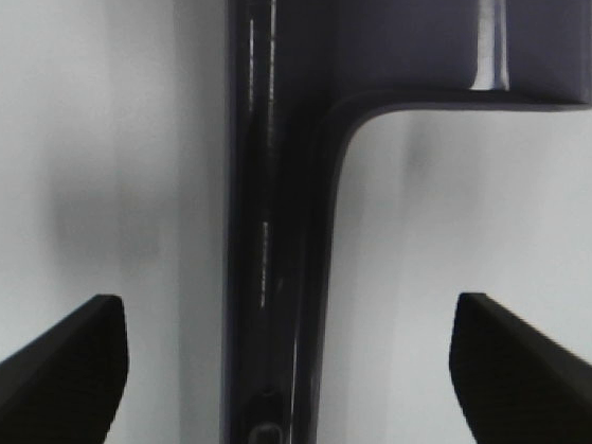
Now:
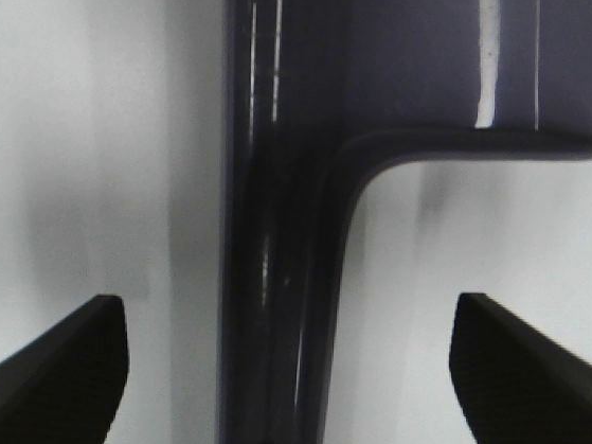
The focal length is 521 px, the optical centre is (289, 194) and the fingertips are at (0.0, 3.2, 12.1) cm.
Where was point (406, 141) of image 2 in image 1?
[389, 95]
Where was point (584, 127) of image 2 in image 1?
[551, 87]
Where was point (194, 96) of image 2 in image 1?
[198, 71]
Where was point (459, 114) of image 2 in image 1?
[438, 76]
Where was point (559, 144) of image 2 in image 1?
[534, 103]
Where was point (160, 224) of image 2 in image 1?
[170, 202]
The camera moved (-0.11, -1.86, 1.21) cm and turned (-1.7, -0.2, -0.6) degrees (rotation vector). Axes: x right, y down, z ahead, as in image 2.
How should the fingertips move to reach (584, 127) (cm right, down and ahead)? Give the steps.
Same point in image 1: (551, 87)
Lens distortion: small
Corrected for the turn = (551, 87) rotated by (1.7, 0.2, 0.6) degrees = (556, 73)
Shift in y = 73 − 127 = -54 px
Pixels from centre = 73 − 194 = -121 px
Depth = (focal length × move down − pixels from centre × move ahead) ÷ shift = (521 × (-1.86) − (-121) × 1.21) ÷ (-54) = (-969.06 − (-146.41)) ÷ (-54) = -822.65 ÷ (-54) = 15.2 cm
Right of the camera = (x − centre x) × depth ÷ focal length = (584 − 289) × 15.2 ÷ 521 = 8.6 cm
Down from the camera = (y − centre y) × depth ÷ focal length = (127 − 194) × 15.2 ÷ 521 = -2.0 cm
From the fingertips = (right, down, depth) − fingertips = (8.6, -2.0, 15.2) − (0.0, 3.2, 12.1) = (8.6, -5.2, 3.1) cm
Would closing now pinch that exact spot? no
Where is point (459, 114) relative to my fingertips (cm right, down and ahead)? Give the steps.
Same point in image 1: (438, 76)
Lens distortion: small
Corrected for the turn = (438, 76) rotated by (1.7, 0.2, 0.6) degrees = (442, 61)
Shift in y = 61 − 114 = -53 px
Pixels from centre = 61 − 194 = -133 px
Depth = (focal length × move down − pixels from centre × move ahead) ÷ shift = (521 × (-1.86) − (-133) × 1.21) ÷ (-53) = (-969.06 − (-160.93)) ÷ (-53) = -808.13 ÷ (-53) = 15.2 cm
Right of the camera = (x − centre x) × depth ÷ focal length = (459 − 289) × 15.2 ÷ 521 = 5.0 cm
Down from the camera = (y − centre y) × depth ÷ focal length = (114 − 194) × 15.2 ÷ 521 = -2.3 cm
From the fingertips = (right, down, depth) − fingertips = (5.0, -2.3, 15.2) − (0.0, 3.2, 12.1) = (5.0, -5.5, 3.1) cm
Would closing now pinch that exact spot? no
